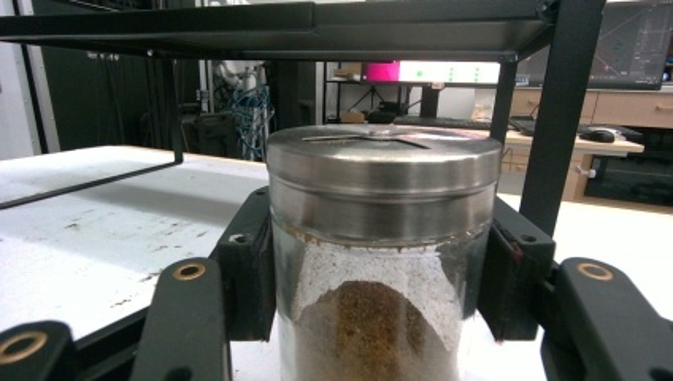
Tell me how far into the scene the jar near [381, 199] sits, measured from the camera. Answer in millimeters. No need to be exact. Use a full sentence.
The jar near [381, 199] appears at a camera distance of 52 mm.
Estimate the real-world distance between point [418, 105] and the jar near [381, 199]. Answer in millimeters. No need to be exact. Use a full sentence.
Measured point to point, point [418, 105] and the jar near [381, 199] are 3149 mm apart.
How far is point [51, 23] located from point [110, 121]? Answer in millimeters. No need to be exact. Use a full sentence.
The distance from point [51, 23] to point [110, 121] is 1937 mm.
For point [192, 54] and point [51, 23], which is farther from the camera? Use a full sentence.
Given point [192, 54] and point [51, 23], the farther one from the lens is point [192, 54].
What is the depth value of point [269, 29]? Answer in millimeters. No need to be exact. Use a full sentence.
Point [269, 29] is at a depth of 172 mm.
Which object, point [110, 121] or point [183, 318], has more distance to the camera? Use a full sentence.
Comparing how far point [110, 121] and point [183, 318] are from the camera, the farther is point [110, 121].
